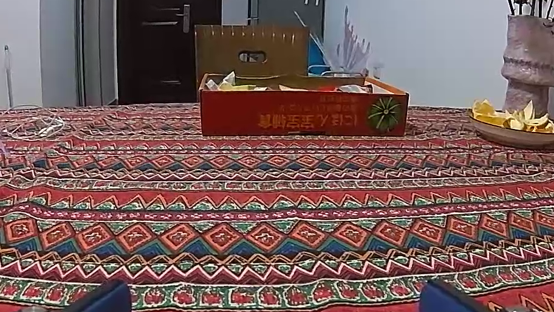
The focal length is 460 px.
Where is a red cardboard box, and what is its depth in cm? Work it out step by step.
Location: (318, 110)
Opposite edges: (200, 105), (407, 106)
Size in the image = sqrt((407 - 200)^2 + (106 - 105)^2) = 207 px
Real size: about 31.7 cm
Depth = focal length * real size / size in the image = 460 * 31.7 / 207 = 70.4 cm
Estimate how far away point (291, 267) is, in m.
0.317
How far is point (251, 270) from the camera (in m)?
0.311
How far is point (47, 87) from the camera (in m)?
2.757
